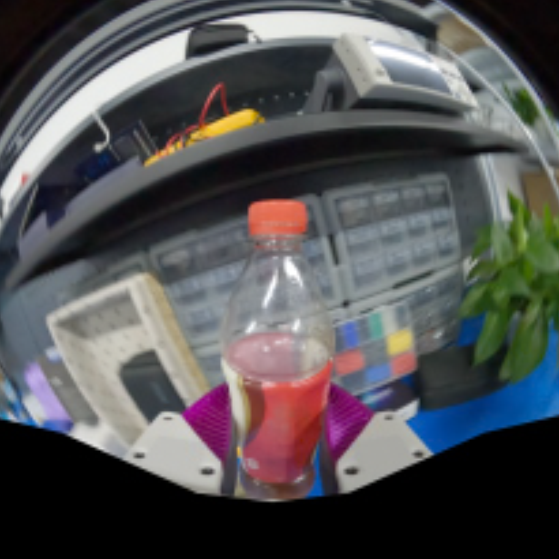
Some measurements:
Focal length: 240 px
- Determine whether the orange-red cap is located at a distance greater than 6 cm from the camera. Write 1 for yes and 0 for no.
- 1
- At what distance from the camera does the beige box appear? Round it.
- approx. 35 cm
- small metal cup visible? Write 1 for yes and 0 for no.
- 0
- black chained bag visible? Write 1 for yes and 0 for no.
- 0
